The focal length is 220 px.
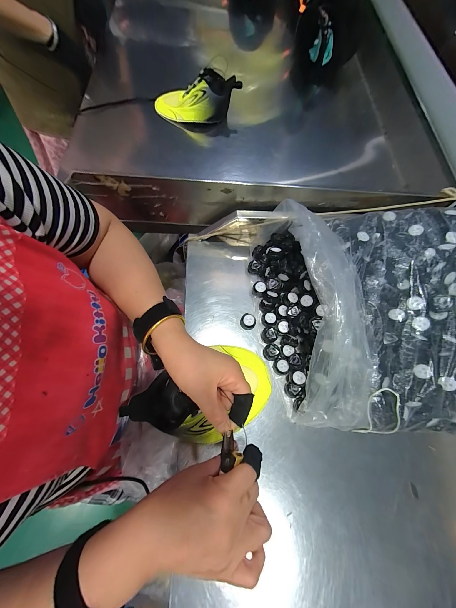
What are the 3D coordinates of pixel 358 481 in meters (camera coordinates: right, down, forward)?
(0.196, 0.267, 0.336)

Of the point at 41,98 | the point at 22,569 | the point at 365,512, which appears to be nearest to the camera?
the point at 22,569

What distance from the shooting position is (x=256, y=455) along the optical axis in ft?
0.832

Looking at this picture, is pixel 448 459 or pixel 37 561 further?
pixel 448 459

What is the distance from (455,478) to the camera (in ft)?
1.132

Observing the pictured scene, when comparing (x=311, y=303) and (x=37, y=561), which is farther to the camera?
(x=311, y=303)

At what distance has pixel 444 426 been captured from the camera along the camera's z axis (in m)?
0.332

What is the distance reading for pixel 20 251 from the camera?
0.182 metres

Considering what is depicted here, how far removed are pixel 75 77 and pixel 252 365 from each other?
35.93 inches

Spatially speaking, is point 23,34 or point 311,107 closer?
point 23,34

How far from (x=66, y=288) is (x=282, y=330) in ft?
1.036

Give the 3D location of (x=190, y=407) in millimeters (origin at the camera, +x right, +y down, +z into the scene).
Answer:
(-50, 139, 300)

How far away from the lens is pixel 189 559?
0.187 m

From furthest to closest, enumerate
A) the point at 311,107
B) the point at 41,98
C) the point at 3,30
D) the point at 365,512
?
the point at 311,107, the point at 41,98, the point at 3,30, the point at 365,512

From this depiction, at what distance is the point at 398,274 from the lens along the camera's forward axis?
0.330 m

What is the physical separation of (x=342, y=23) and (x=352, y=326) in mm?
964

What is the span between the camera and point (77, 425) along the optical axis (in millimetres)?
223

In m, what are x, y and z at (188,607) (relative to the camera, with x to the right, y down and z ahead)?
(-0.050, 0.383, 0.282)

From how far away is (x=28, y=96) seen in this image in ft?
2.199

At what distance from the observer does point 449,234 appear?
1.129 feet

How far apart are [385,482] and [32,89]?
4.108 ft

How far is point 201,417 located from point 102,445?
0.124 m

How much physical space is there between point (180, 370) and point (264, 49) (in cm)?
149.2
